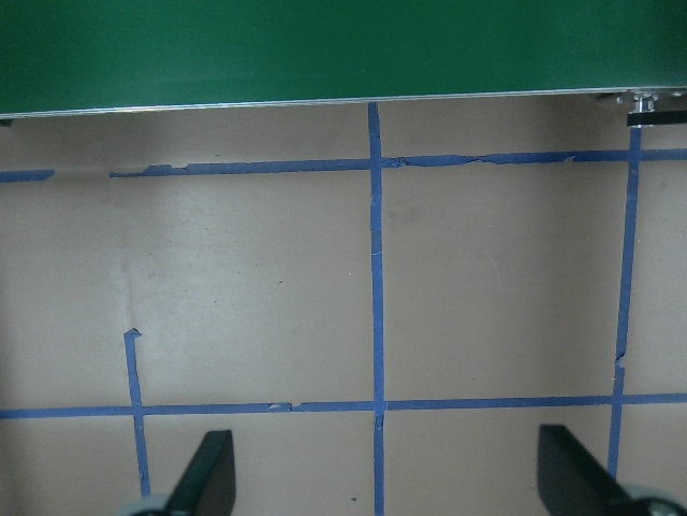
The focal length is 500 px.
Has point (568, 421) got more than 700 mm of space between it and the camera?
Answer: Nope.
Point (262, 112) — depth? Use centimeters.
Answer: Approx. 45.9 cm.
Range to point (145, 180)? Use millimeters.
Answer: Approx. 471 mm.
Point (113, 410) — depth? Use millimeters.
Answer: Approx. 511 mm.
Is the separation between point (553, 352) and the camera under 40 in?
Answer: Yep.
